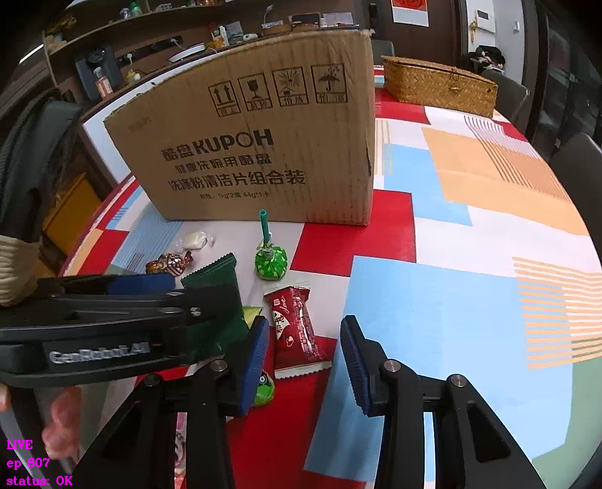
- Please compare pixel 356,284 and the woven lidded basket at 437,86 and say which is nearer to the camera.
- Pixel 356,284
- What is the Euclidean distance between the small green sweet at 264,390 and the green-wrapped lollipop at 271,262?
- Approx. 8.6 centimetres
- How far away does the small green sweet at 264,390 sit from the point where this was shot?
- Approx. 11.0 centimetres
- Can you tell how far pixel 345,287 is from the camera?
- Approx. 16.2 centimetres
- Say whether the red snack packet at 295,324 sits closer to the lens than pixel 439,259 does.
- Yes
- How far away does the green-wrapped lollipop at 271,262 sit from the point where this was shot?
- Approx. 16.2 centimetres
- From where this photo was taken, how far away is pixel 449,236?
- Approx. 17.2 centimetres
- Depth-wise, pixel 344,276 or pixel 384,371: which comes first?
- Pixel 384,371
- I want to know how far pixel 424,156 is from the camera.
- Approx. 25.0 centimetres
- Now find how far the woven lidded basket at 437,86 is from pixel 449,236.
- Approx. 39.1 centimetres
